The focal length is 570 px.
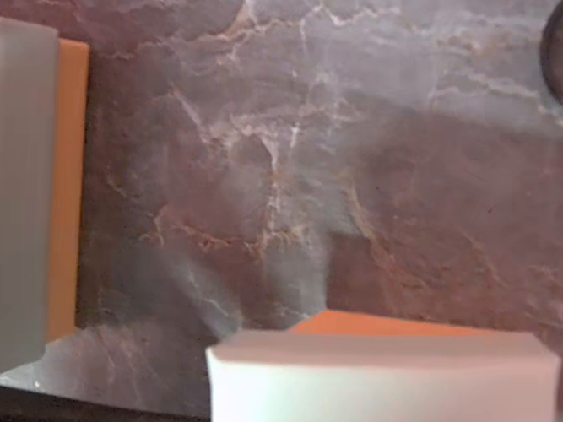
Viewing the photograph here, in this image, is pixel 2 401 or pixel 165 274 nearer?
pixel 2 401

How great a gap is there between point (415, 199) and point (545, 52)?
38 mm

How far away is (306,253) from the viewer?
139 millimetres

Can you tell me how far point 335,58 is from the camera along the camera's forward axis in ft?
0.429

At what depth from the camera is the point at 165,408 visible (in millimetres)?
164

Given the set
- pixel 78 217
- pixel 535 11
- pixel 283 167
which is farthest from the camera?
pixel 78 217

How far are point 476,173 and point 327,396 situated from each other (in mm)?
62

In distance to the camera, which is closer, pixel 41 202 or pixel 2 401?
pixel 2 401

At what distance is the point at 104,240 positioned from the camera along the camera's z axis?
6.61 inches

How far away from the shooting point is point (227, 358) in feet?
0.273

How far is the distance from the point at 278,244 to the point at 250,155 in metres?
0.021

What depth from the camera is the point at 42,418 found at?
0.410 ft

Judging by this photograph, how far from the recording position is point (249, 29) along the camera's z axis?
5.52 inches

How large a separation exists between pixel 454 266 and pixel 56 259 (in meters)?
0.106

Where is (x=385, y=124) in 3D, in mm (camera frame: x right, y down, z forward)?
(24, -18, 127)

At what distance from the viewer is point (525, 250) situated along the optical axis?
0.114 metres

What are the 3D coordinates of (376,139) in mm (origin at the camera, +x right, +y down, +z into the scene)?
(22, -15, 128)

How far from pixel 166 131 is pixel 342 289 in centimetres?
6.0

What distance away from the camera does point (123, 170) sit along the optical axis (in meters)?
0.162

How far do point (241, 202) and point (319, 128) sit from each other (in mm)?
27

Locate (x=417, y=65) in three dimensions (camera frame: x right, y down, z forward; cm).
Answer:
(3.0, -2.9, 12.2)

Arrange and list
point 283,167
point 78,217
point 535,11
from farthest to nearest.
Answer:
point 78,217 > point 283,167 > point 535,11
